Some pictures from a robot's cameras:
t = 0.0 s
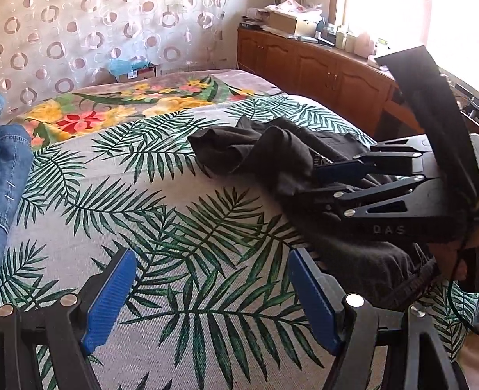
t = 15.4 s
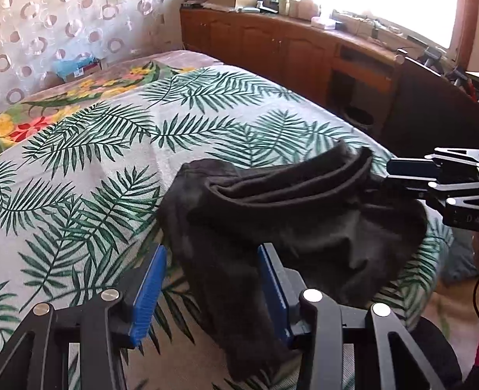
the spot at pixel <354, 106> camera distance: 128.9 centimetres.
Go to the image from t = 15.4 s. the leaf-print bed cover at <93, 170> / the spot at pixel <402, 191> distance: 27.2 centimetres.
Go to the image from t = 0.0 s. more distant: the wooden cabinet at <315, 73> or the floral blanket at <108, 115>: The wooden cabinet.
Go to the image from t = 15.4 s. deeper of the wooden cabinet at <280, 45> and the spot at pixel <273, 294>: The wooden cabinet at <280, 45>.
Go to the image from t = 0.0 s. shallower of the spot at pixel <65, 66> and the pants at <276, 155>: The pants at <276, 155>.
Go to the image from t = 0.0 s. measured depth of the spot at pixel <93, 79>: 132.3 centimetres.
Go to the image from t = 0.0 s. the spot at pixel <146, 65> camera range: 139.9 centimetres.
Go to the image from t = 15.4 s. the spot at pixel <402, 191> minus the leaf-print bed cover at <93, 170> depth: -4.4 centimetres.
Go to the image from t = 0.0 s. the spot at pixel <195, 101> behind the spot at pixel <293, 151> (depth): 69.5 centimetres.
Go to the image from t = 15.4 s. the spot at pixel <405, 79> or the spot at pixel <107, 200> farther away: The spot at pixel <405, 79>.
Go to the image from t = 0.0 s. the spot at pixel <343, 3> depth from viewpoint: 118.6 centimetres.
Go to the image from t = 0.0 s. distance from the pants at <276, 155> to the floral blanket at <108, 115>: 82.3 centimetres.
